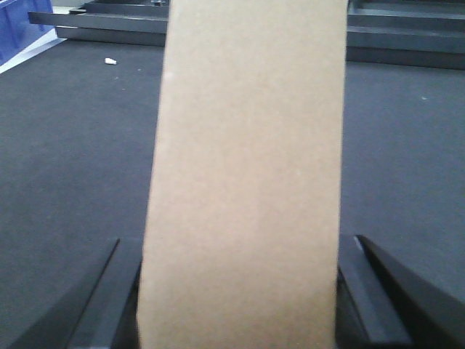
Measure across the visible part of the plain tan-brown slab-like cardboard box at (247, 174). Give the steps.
Actual size ≈ 4.7 cm
Endpoints: (152, 171), (340, 178)
Size in the image = √((340 − 152)² + (178 − 171)²) = 188 px
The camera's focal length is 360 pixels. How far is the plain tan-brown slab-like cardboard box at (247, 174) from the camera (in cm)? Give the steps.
Distance = focal length × actual size / size in the image = 360 × 4.7 / 188 = 9.0 cm
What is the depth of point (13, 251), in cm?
49.3
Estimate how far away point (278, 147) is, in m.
0.09
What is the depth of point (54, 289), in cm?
44.5
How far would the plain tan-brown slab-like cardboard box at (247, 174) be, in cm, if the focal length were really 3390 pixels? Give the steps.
Distance = focal length × actual size / size in the image = 3390 × 4.7 / 188 = 84.8 cm
